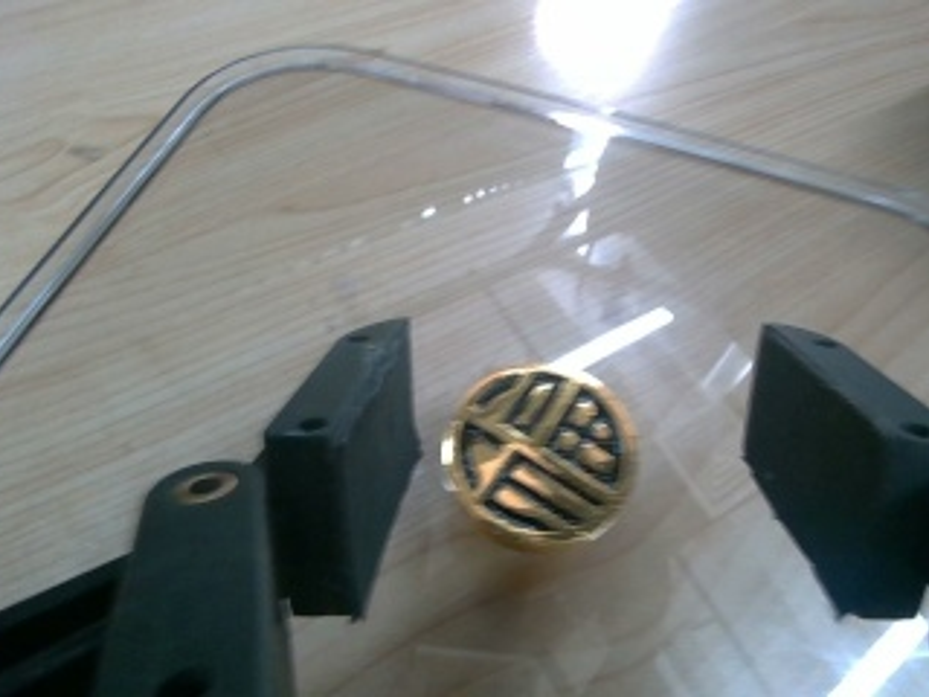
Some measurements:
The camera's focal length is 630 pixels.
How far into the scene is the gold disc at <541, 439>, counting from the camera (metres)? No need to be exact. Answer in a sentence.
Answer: Seen from the camera, the gold disc at <541, 439> lies at a depth of 0.11 m.
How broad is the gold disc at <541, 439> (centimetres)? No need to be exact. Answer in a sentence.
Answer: Measured across, the gold disc at <541, 439> comes to 3 cm.
